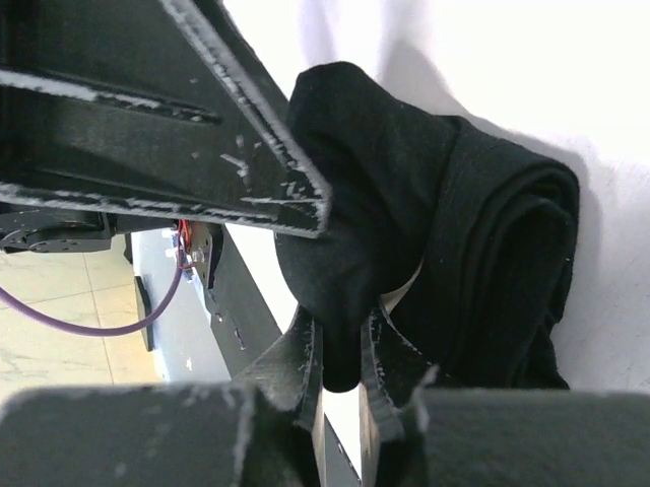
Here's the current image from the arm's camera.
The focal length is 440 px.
<question>camera to the spot at pixel (x=404, y=33) distance pls
1) 0.136 meters
2) 0.195 meters
3) 0.095 meters</question>
<answer>1)</answer>
<question>camera to the spot at pixel (x=155, y=93) distance pls
1) 0.097 meters
2) 0.145 meters
3) 0.323 meters
4) 0.217 meters</question>
<answer>1)</answer>
<question>camera to the spot at pixel (x=413, y=254) distance pls
1) 1.314 meters
2) 0.126 meters
3) 0.601 meters
4) 0.275 meters</question>
<answer>2)</answer>
<question>camera to the spot at pixel (x=447, y=278) distance pls
1) 0.250 meters
2) 0.115 meters
3) 0.053 meters</question>
<answer>2)</answer>
<question>camera to the spot at pixel (x=441, y=252) distance pls
1) 0.116 meters
2) 0.069 meters
3) 0.041 meters
4) 0.197 meters</question>
<answer>1)</answer>
<question>camera to the spot at pixel (x=94, y=50) distance pls
1) 0.045 meters
2) 0.092 meters
3) 0.022 meters
4) 0.011 meters</question>
<answer>2)</answer>
